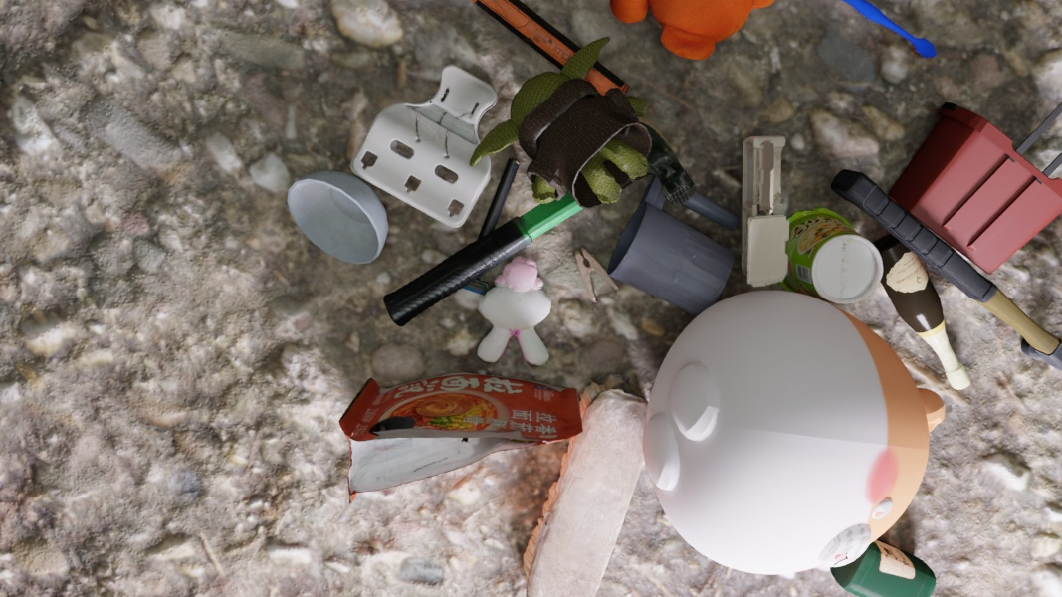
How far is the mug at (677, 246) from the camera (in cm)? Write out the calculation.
Edges: (626, 225), (731, 271)
True size ≈ 11.7 cm
Apparent size = √((731 − 626)² + (271 − 225)²) = 115 px
Focal length ≈ 910 px
Distance = focal length × true size / apparent size = 910 × 11.7 / 115 = 92.6 cm
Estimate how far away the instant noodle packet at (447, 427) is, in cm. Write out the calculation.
Edges: (348, 440), (578, 395)
True size ≈ 23.1 cm
Apparent size = √((578 − 348)² + (440 − 395)²) = 234 px
Distance = focal length × true size / apparent size = 910 × 23.1 / 234 = 89.8 cm
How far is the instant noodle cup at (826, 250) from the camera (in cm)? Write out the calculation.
Edges: (787, 256), (880, 256)
True size ≈ 9.5 cm
Apparent size = 880 − 787 = 93 px
Distance = focal length × true size / apparent size = 910 × 9.5 / 93 = 93.0 cm
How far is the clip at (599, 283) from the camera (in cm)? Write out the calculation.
Edges: (577, 248), (605, 295)
True size ≈ 5.7 cm
Apparent size = √((605 − 577)² + (295 − 248)²) = 55 px
Distance = focal length × true size / apparent size = 910 × 5.7 / 55 = 94.3 cm
